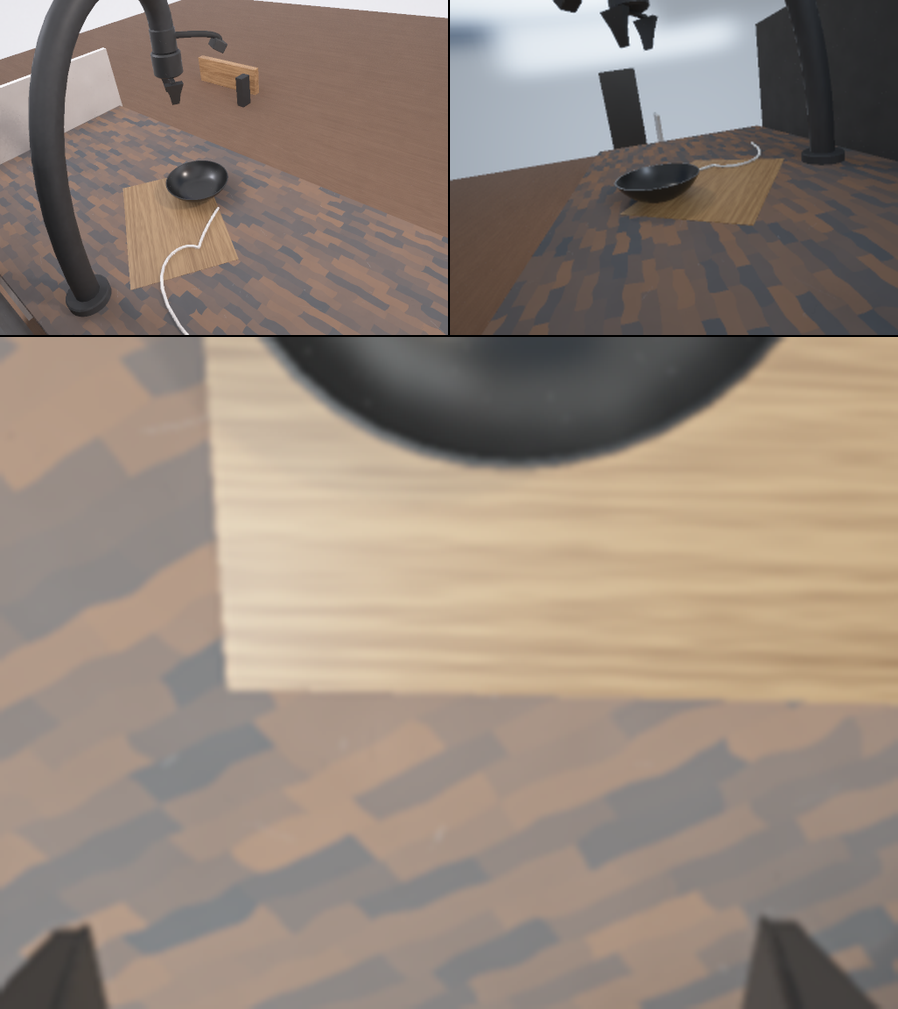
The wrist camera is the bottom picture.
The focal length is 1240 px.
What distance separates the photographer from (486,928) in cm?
56.7

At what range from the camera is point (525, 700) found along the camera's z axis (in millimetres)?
485

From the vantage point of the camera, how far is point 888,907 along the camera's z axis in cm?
56.4

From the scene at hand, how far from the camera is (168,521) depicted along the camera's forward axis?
431 millimetres
